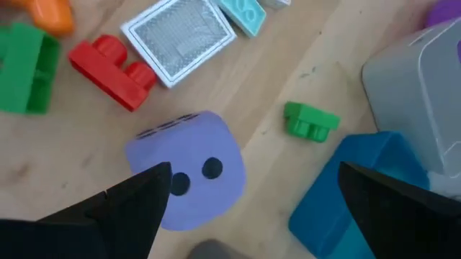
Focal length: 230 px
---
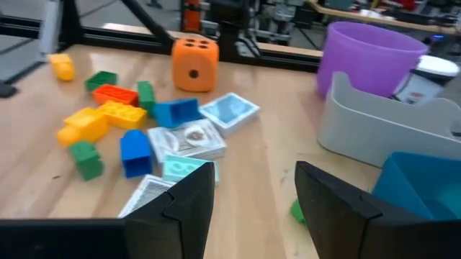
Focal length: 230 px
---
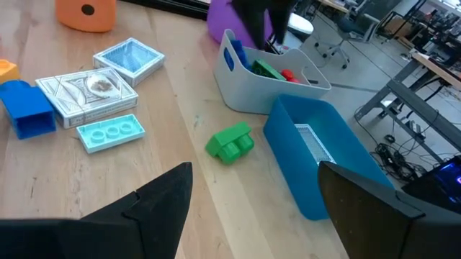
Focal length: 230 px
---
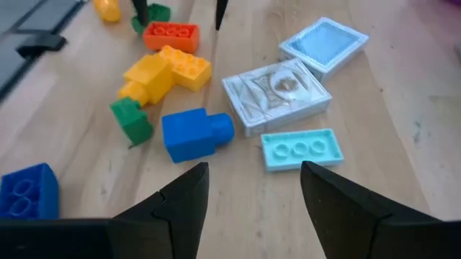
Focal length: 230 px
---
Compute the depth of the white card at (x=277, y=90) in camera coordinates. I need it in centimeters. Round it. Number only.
23

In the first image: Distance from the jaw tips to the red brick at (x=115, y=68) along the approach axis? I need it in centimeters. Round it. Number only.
10

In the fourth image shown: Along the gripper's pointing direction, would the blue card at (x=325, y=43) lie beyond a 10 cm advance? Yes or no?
yes

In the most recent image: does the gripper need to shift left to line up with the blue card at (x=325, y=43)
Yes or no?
no

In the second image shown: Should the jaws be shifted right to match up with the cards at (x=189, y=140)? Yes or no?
no

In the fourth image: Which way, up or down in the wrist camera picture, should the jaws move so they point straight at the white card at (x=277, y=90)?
up

